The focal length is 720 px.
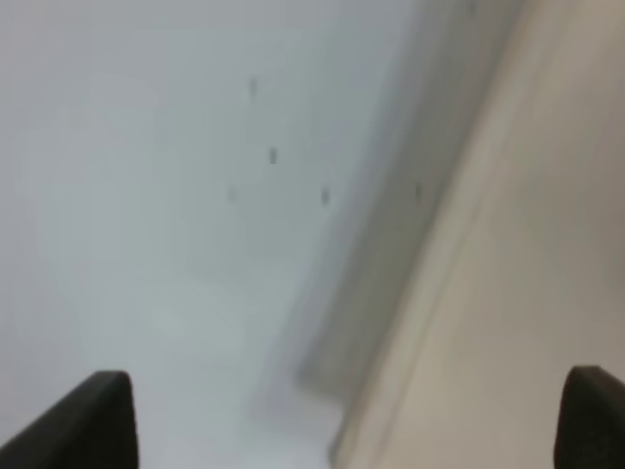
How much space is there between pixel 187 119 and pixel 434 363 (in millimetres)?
124

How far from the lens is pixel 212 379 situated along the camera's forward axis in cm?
28.9

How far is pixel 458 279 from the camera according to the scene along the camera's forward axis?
24.6 cm

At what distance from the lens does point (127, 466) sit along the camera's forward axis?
0.359 feet

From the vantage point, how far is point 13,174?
0.265 metres

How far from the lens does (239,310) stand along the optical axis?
28.1 centimetres

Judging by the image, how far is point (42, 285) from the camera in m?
0.277

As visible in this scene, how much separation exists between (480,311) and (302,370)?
79 millimetres

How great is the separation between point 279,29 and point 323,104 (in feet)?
0.097

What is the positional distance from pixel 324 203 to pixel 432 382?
0.076m

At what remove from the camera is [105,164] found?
264 millimetres

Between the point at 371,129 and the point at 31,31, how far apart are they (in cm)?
12.1

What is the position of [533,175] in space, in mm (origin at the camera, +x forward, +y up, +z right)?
(242, 20, 74)

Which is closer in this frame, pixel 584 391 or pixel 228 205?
pixel 584 391

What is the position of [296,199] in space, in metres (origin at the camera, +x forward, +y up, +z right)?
(0.268, 0.013, -0.006)

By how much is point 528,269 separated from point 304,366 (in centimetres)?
9.7

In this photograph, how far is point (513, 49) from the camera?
9.32 inches

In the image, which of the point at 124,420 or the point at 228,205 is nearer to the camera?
the point at 124,420

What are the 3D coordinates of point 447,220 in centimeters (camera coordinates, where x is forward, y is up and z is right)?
(25.0, 0.5, 4.7)

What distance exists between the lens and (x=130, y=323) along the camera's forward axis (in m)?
0.282

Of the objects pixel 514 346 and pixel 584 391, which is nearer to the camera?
pixel 584 391
